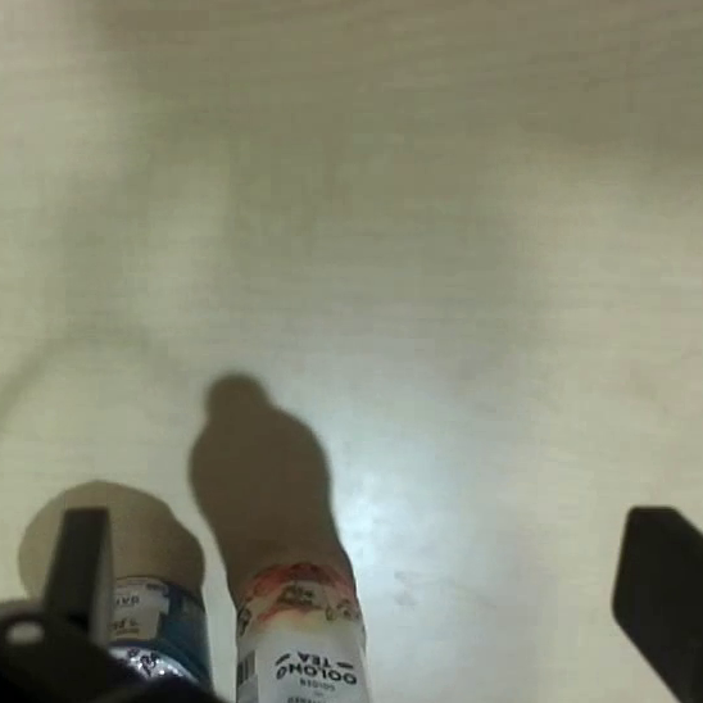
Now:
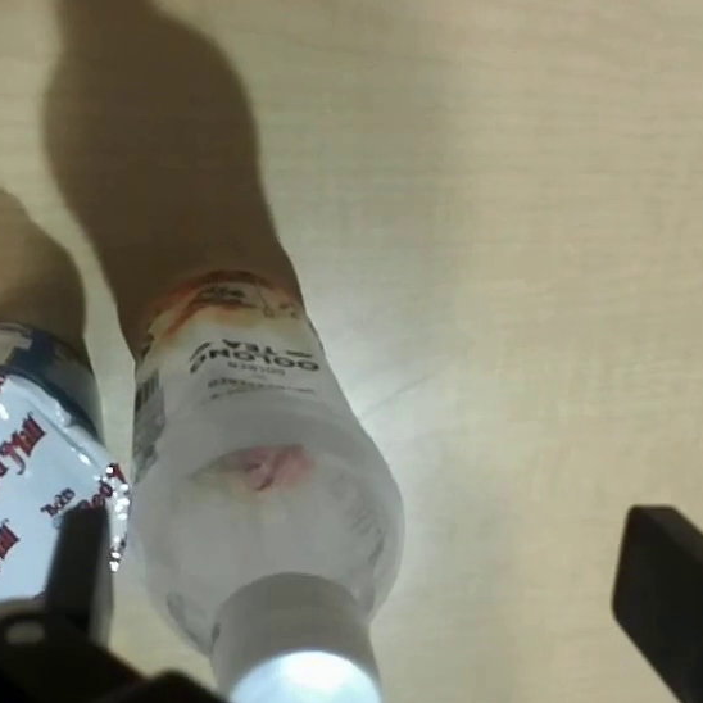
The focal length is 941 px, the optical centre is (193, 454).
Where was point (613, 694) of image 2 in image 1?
out of view
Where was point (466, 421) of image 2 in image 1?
[463, 663]
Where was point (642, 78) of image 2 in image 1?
[597, 464]
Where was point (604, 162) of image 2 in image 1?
[569, 511]
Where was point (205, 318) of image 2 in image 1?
[286, 622]
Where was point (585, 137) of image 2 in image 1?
[556, 496]
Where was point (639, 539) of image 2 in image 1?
on the gripper
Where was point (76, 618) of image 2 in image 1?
on the gripper
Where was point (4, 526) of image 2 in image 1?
out of view
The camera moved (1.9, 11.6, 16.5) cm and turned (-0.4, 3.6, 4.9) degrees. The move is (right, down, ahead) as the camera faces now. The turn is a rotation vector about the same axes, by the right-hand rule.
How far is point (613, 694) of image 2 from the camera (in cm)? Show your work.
In image 1: out of view, so can't triangulate
Estimated depth ≈ 44.5 cm
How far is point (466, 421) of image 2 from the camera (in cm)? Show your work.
In image 1: (463, 663)
Lens distortion: small
Corrected for the turn = (463, 663) rotated by (0.4, -3.6, -4.9) degrees = (416, 632)
Disparity in y = 632 - 421 = 211 px
Pixels from centre = 632 - 454 = 178 px
Depth = (focal length × move down - pixels from centre × move ahead) / disparity = (941 × 11.6 - 178 × 16.5) / 211 = (10915.6 - 2937) / 211 = 7978.6 / 211 = 37.8 cm
